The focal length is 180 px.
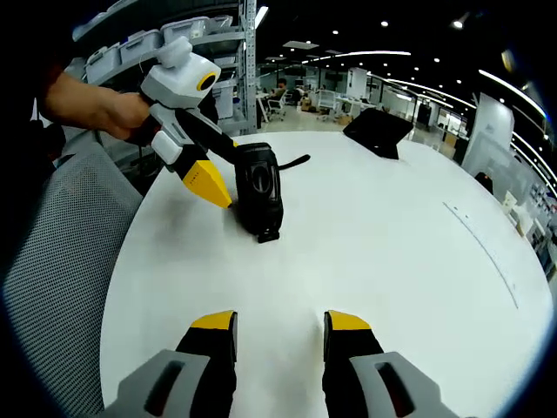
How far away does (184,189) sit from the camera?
0.278 m

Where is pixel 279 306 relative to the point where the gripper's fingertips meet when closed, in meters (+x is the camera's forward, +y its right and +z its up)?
(0.017, -0.004, -0.009)

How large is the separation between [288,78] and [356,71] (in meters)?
1.937

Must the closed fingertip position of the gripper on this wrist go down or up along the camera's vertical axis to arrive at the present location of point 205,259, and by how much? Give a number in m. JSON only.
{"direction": "up", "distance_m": 0.023}

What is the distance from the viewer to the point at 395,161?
0.410m

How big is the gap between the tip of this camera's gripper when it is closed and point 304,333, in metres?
0.030

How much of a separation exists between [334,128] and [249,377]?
363.5 cm

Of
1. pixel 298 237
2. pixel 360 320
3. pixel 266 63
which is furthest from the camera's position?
pixel 266 63

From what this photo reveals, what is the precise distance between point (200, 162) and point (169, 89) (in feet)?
0.291

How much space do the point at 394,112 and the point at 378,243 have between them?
18.046 ft

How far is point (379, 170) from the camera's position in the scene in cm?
35.2

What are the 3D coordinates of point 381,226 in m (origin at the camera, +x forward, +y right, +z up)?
(0.218, 0.134, -0.007)

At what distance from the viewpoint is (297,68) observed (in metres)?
3.928

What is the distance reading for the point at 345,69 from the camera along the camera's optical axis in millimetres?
3678

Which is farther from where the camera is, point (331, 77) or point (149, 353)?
point (331, 77)

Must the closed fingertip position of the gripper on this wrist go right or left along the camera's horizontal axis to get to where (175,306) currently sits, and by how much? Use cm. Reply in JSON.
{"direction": "left", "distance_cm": 9.8}

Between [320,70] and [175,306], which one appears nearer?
[175,306]

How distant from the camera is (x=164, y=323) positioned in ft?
0.393

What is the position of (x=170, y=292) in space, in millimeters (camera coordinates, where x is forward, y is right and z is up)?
(144, -104, -67)

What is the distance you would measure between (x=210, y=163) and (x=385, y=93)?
5.761 metres

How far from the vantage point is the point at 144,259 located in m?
0.168

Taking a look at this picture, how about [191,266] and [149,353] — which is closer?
[149,353]

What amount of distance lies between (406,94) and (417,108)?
0.506m

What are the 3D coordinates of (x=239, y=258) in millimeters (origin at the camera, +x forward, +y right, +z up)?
(180, -40, -37)

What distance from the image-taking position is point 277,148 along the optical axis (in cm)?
41.1

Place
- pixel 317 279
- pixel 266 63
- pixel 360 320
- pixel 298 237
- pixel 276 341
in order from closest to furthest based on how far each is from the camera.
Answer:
pixel 360 320 → pixel 276 341 → pixel 317 279 → pixel 298 237 → pixel 266 63

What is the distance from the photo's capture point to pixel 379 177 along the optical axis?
0.326m
